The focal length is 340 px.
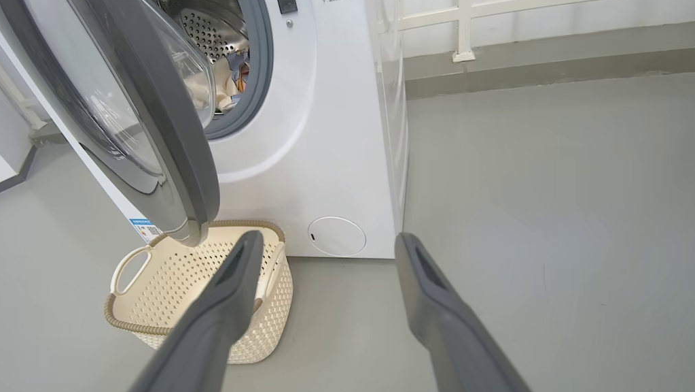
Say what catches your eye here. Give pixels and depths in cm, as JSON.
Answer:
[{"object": "cream basket", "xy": [183, 288], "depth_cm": 62.4}, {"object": "white railing", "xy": [532, 2], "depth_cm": 95.4}]

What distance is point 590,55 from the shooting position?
3.208 feet

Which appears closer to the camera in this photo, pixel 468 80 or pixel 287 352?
pixel 287 352

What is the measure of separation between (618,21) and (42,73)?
1.443 metres

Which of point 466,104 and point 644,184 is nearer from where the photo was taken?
point 644,184

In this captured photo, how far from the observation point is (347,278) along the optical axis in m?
0.603

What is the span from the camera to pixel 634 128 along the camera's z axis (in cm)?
79.9

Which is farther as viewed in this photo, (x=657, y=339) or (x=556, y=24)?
(x=556, y=24)

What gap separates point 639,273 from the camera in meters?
0.511

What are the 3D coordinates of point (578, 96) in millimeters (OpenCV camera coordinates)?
(647, -280, 972)

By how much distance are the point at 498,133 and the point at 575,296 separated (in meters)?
0.499

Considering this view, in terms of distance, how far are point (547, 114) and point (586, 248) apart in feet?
1.605

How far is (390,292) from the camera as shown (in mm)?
562

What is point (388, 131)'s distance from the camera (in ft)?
1.517

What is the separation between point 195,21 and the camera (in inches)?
26.06

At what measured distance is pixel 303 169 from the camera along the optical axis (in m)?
0.495

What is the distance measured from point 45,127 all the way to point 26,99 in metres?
0.135

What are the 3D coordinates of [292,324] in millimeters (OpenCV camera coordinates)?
(-91, 211, 544)
